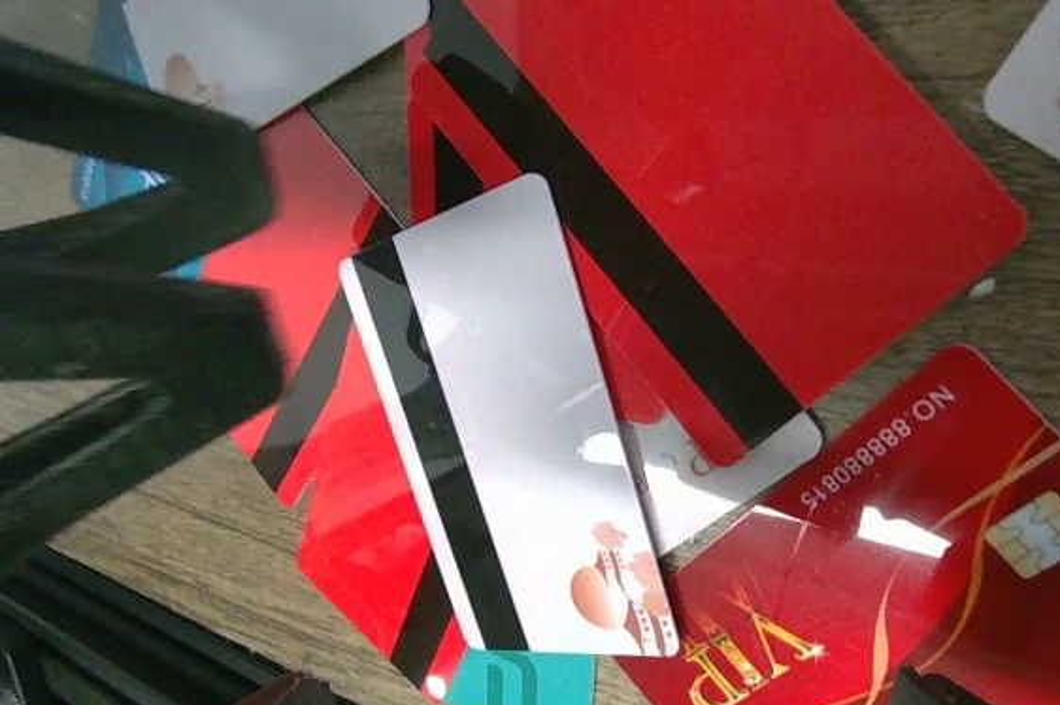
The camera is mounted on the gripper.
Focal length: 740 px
- Please report the distance between the lens and the red VIP card at pixel (949,541). [mm] A rough figure will do. Leave out the unit.
= 103
- How long is the thin white credit card at pixel (493,387), as best you can tell? [mm] A rough figure will do. Leave out the unit.
= 86
- Give the depth of the thin white credit card at pixel (493,387) relative to the camera. [mm] A rough figure will do. Leave out the unit.
= 136
